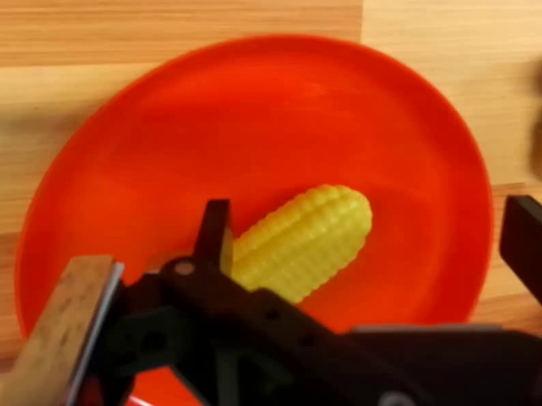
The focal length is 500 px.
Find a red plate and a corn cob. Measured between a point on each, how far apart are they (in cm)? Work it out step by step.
Red plate: at (257, 120), depth ≈ 19.6 cm
Corn cob: at (302, 243), depth ≈ 19.8 cm
Offset in the image plane ≈ 5.2 cm
Depth offset = 19.8 - 19.6 = 0.2 cm
Straight-line distance = sqrt(offset in the image plane^2 + depth offset^2) = sqrt(5.2^2 + 0.2^2) = 5.2 cm
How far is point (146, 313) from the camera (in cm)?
10.9
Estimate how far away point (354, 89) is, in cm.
20.0
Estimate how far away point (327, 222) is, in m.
0.199
